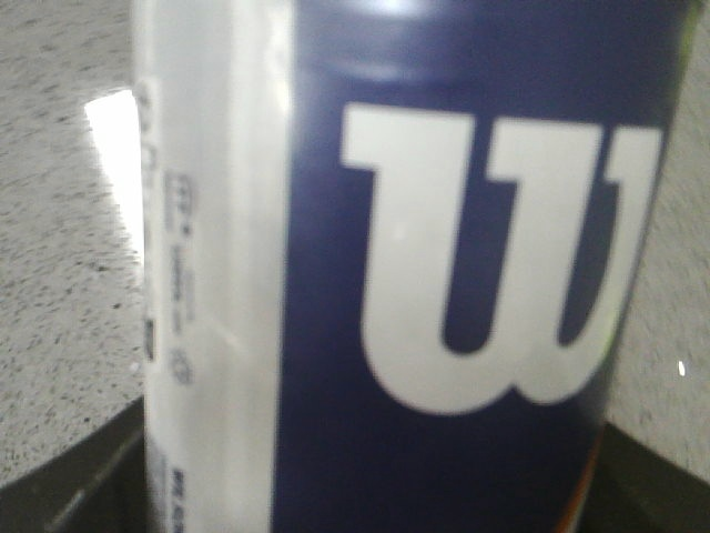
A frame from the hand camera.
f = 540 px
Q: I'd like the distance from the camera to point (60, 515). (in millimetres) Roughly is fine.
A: 63 mm
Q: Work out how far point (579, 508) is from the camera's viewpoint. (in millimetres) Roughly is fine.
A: 66 mm
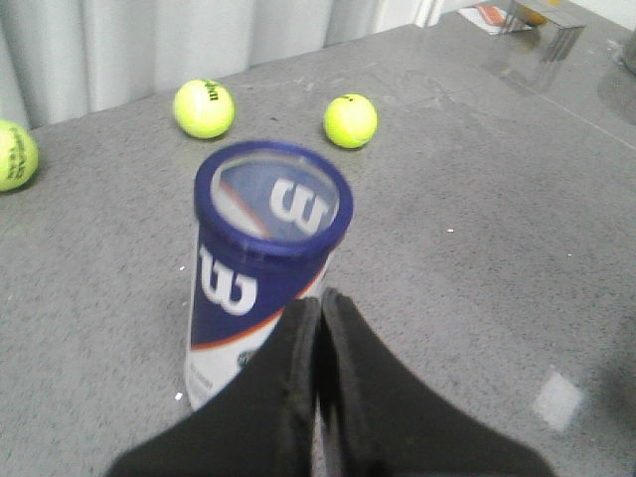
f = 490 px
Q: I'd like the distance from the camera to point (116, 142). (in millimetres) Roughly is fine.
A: 551 mm
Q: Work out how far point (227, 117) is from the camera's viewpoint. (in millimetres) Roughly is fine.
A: 557 mm
